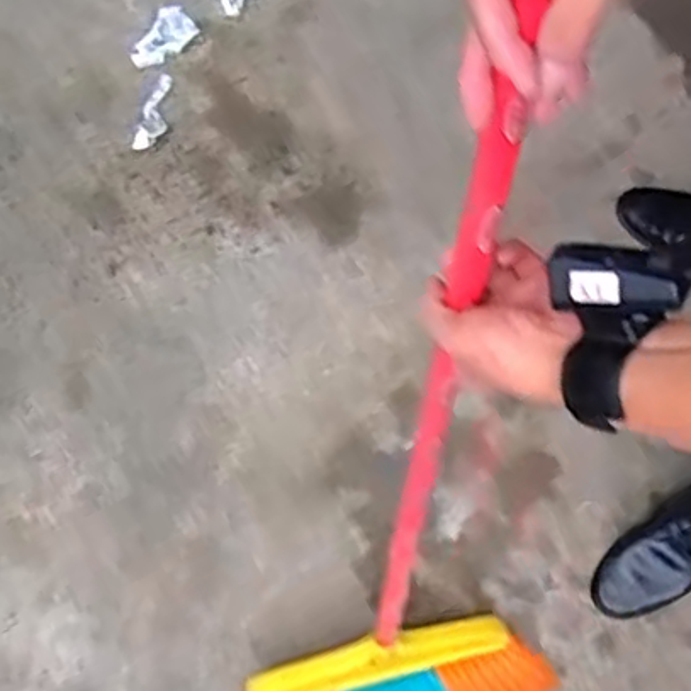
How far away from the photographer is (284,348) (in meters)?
1.355

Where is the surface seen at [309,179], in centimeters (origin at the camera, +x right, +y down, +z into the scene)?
(-5.2, -24.3, 142.5)

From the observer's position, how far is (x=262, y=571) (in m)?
1.259

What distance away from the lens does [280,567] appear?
4.147 feet

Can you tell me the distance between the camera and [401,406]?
1311mm

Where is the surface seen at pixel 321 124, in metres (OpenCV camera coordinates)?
(-0.035, -0.329, 1.449)

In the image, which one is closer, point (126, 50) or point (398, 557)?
point (398, 557)

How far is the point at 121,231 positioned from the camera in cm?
140.8

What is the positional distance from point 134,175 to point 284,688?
746 millimetres

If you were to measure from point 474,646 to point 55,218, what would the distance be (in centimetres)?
82.5

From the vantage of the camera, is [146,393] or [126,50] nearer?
[146,393]

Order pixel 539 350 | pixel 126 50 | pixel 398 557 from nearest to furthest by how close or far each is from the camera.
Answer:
pixel 539 350
pixel 398 557
pixel 126 50

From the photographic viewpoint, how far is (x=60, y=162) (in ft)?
4.752

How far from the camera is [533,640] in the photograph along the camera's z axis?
4.055 feet

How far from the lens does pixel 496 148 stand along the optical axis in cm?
48.0

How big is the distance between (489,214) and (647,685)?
3.044 ft

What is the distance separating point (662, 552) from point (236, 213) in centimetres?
74.5

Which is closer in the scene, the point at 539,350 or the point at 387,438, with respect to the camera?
the point at 539,350

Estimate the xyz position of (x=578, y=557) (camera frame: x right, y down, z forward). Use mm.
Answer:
(304, 277, 1264)

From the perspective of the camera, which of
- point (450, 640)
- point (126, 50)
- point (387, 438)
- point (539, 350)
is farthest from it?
point (126, 50)

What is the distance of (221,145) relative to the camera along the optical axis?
4.766 ft

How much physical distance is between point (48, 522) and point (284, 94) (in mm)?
693

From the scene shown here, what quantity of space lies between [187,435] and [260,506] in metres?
0.137
